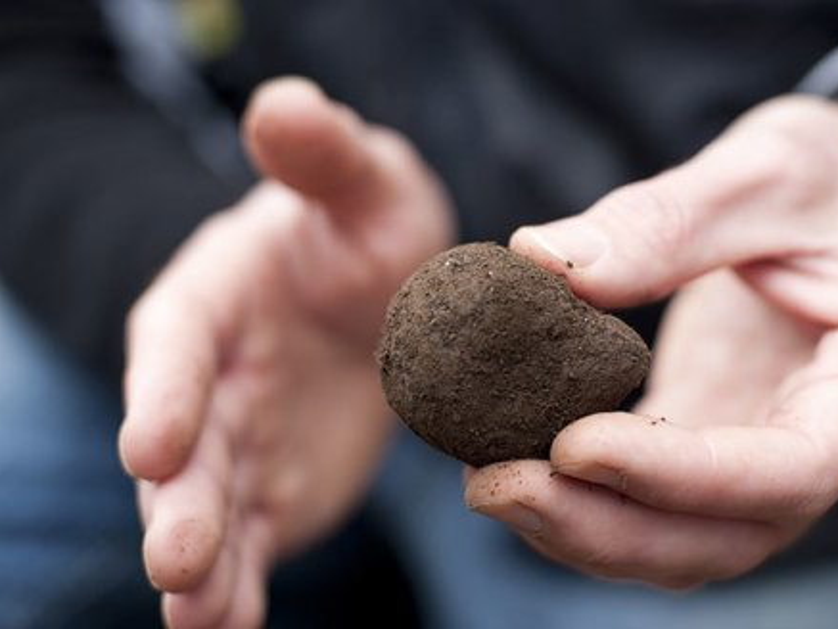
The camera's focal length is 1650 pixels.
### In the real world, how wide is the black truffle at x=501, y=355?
1.6 in

